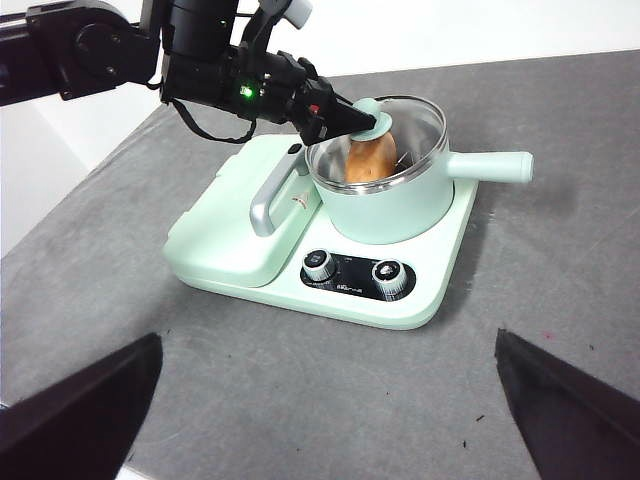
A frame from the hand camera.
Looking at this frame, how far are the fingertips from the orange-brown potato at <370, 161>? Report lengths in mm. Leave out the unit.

388

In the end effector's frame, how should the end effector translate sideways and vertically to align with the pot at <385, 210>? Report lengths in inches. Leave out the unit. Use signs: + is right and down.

[+2.4, +2.8]

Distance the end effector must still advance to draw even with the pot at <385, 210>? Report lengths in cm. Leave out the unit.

34.5

